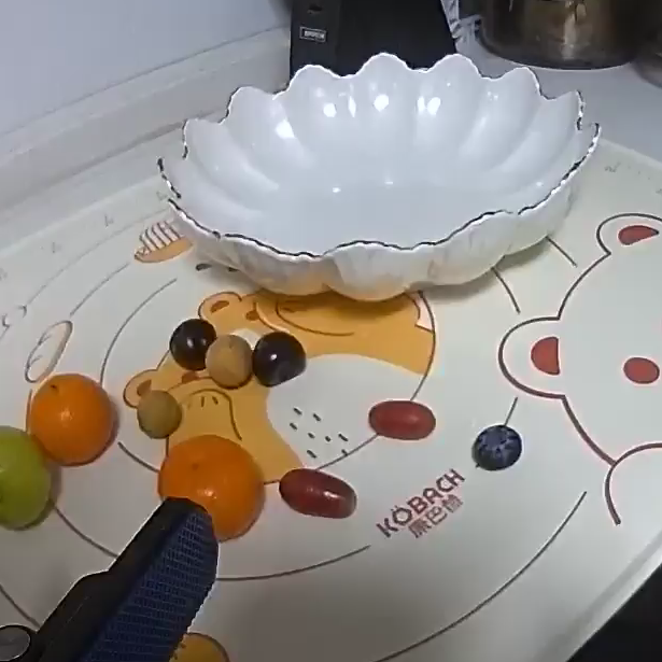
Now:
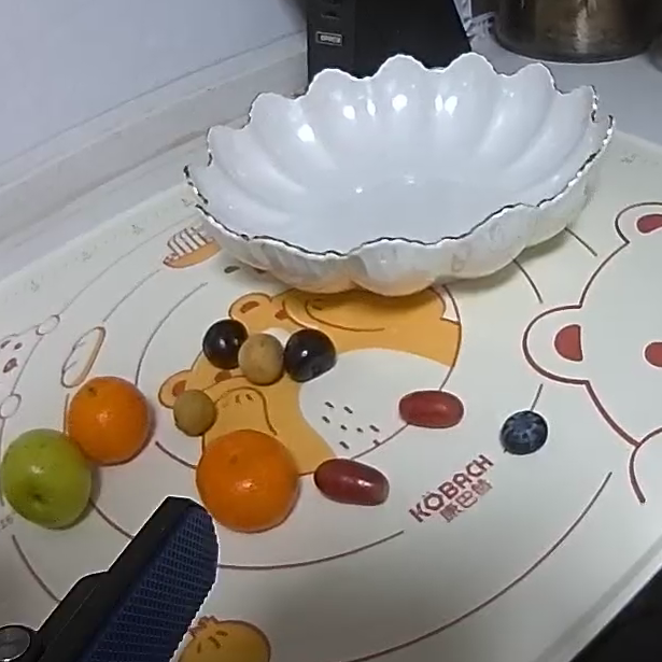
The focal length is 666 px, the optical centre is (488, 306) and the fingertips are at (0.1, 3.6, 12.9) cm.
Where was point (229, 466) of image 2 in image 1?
[191, 472]
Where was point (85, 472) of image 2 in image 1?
[45, 471]
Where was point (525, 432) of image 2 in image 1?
[499, 447]
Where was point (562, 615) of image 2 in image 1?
[536, 635]
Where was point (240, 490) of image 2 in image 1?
[202, 497]
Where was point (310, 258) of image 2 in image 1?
[282, 259]
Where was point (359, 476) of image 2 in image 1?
[326, 487]
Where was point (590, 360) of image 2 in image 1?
[567, 374]
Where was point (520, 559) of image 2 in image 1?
[492, 577]
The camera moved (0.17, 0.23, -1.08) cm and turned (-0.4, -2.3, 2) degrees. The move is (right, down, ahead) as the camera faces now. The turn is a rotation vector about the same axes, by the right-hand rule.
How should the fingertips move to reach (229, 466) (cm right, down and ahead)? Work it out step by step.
Match in image 1: (191, 472)
Lens distortion: too large to triangulate
Depth: about 26.1 cm
Right of the camera: about -10.9 cm
Down from the camera: about 6.8 cm
From the fingertips = (right, down, depth) - fingertips = (-10.9, 6.8, 26.1) - (0.1, 3.6, 12.9) = (-11.0, 3.2, 13.2) cm
Between the fingers? no
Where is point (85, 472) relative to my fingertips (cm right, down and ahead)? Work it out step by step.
Match in image 1: (45, 471)
Lens distortion: too large to triangulate
Depth: about 27.0 cm
Right of the camera: about -19.3 cm
Down from the camera: about 7.9 cm
From the fingertips = (right, down, depth) - fingertips = (-19.3, 7.9, 27.0) - (0.1, 3.6, 12.9) = (-19.4, 4.3, 14.1) cm
Between the fingers? no
